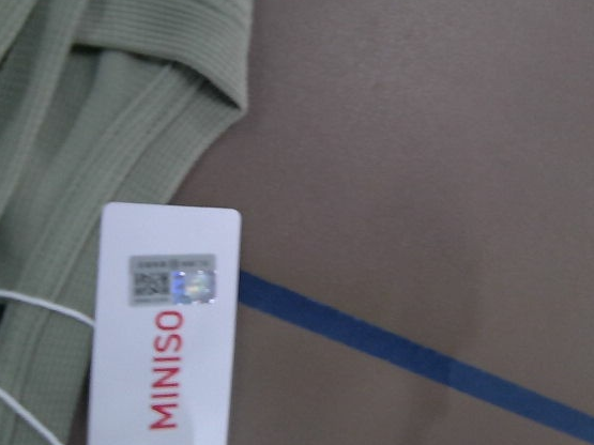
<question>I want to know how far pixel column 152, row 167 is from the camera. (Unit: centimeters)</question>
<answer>Approximately 15.5 cm</answer>
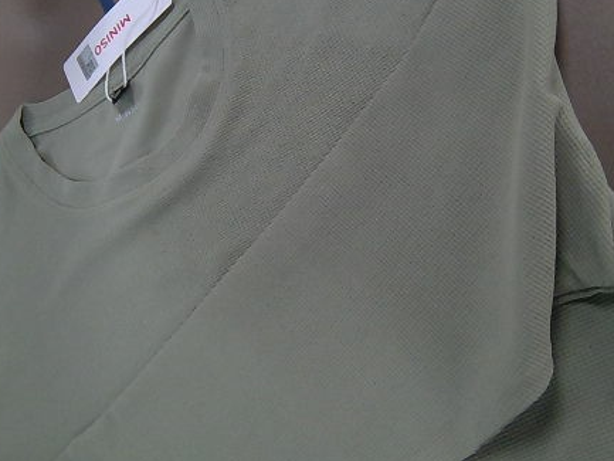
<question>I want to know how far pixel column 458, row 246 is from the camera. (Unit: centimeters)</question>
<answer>Approximately 32.6 cm</answer>
